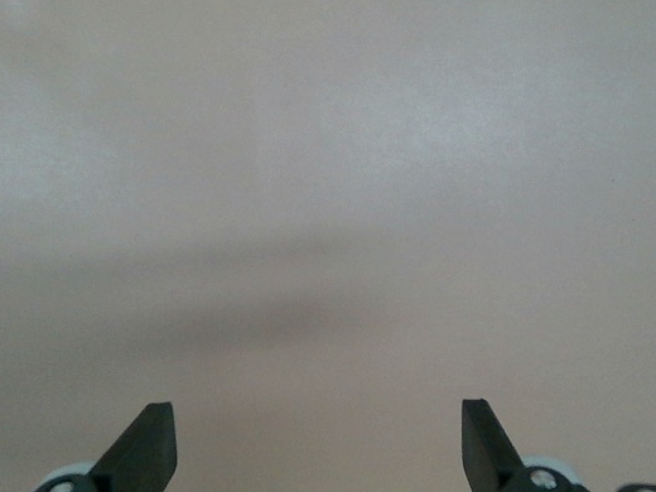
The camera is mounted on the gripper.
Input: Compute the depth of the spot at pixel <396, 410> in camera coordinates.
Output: roughly 0.654 metres
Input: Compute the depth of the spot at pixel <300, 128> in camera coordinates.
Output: roughly 0.607 metres
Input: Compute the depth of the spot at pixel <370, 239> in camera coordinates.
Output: roughly 0.621 metres
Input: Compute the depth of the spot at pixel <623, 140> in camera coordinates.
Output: roughly 0.577 metres
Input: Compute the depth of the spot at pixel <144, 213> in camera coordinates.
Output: roughly 0.640 metres
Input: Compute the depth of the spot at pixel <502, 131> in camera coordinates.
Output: roughly 0.587 metres
